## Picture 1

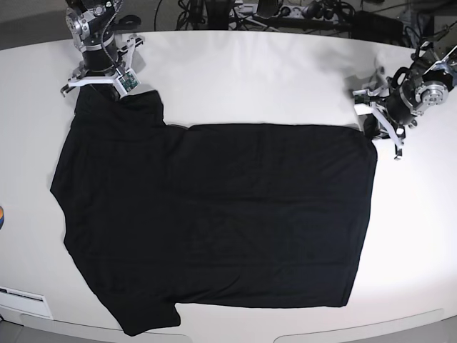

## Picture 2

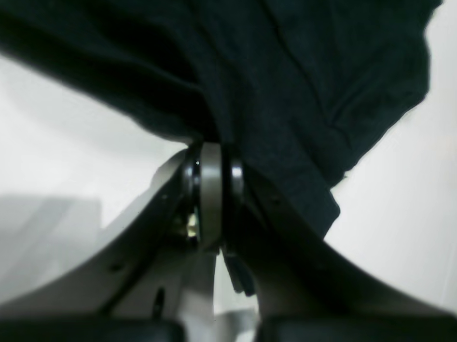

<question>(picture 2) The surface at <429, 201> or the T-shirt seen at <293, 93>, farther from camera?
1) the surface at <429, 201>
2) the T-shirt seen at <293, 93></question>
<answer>1)</answer>
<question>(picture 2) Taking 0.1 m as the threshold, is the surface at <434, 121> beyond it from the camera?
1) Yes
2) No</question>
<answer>1)</answer>
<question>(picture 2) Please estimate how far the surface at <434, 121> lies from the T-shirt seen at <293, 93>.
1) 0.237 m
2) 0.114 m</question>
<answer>1)</answer>
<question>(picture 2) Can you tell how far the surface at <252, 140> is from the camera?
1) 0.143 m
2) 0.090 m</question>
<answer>1)</answer>
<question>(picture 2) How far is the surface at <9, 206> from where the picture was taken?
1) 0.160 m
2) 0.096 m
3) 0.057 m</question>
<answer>2)</answer>
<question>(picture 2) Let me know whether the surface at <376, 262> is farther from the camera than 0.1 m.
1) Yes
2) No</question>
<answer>1)</answer>
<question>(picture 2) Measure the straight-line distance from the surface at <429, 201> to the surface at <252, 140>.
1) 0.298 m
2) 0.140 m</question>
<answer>1)</answer>
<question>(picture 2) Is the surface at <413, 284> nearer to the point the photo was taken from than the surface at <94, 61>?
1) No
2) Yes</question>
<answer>1)</answer>
